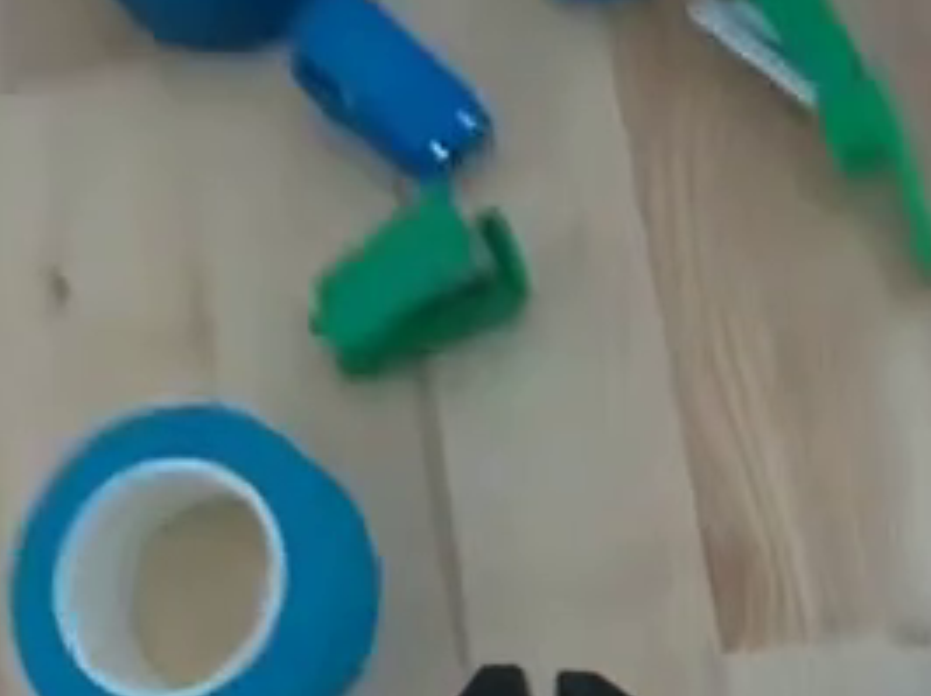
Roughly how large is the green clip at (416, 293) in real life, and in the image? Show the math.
Physical size ≈ 3.8 cm
Edges: (338, 352), (506, 226)
Apparent size = √((506 - 338)² + (352 - 226)²) = 210 px
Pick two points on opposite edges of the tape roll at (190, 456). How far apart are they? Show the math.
Physical size ≈ 6.5 cm
Edges: (12, 584), (376, 584)
Apparent size = 376 - 12 = 364 px
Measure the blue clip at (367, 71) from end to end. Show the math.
Physical size ≈ 4.1 cm
Edges: (298, 10), (465, 160)
Apparent size = √((465 - 298)² + (160 - 10)²) = 224 px
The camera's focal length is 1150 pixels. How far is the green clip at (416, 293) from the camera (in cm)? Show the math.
Depth = focal length · physical size / apparent size = 1150 · 3.8 / 210 = 20.8 cm
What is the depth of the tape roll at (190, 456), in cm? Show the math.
Depth = focal length · physical size / apparent size = 1150 · 6.5 / 364 = 20.5 cm
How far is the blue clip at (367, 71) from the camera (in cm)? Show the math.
Depth = focal length · physical size / apparent size = 1150 · 4.1 / 224 = 21.0 cm
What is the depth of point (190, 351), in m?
0.233
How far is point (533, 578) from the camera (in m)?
0.207
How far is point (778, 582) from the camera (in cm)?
19.7
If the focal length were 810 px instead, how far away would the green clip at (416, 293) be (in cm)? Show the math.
Depth = focal length · physical size / apparent size = 810 · 3.8 / 210 = 14.7 cm
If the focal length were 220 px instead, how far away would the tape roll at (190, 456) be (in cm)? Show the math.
Depth = focal length · physical size / apparent size = 220 · 6.5 / 364 = 3.9 cm
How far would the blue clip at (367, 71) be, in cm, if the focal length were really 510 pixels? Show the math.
Depth = focal length · physical size / apparent size = 510 · 4.1 / 224 = 9.3 cm
